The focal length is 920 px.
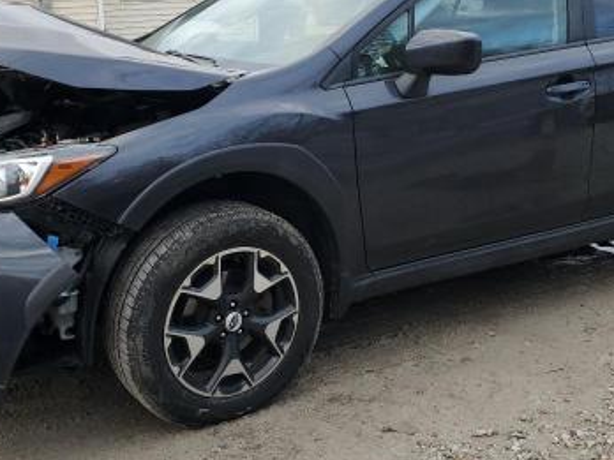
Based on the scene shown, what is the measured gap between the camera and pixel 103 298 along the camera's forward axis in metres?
3.16

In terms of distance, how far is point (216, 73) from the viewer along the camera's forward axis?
3.39 metres

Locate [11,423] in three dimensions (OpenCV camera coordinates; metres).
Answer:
(-1.12, 0.73, 3.52)

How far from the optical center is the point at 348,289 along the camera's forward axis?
3.66 m

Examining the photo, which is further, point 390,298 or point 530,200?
point 390,298

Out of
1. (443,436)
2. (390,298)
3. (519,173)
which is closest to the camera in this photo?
(443,436)

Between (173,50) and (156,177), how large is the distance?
1356mm

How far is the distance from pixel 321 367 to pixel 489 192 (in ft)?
3.39

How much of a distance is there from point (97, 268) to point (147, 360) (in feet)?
1.16

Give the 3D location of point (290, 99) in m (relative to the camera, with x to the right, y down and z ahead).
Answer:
(-0.06, -0.49, 3.42)

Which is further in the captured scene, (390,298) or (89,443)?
(390,298)

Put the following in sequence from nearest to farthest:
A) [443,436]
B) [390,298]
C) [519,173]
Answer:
[443,436]
[519,173]
[390,298]

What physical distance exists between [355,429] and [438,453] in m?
0.34

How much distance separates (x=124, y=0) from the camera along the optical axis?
16974 mm

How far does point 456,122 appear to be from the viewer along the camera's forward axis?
376 cm

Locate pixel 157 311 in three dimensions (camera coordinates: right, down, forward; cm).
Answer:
(-50, 27, 312)

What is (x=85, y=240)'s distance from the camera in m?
3.11

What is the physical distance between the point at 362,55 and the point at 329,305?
1006mm

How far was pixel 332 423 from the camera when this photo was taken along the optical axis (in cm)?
345

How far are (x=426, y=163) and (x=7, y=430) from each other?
191cm

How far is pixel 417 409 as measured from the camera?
140 inches

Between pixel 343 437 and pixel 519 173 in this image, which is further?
pixel 519 173

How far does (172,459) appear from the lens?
3212 millimetres
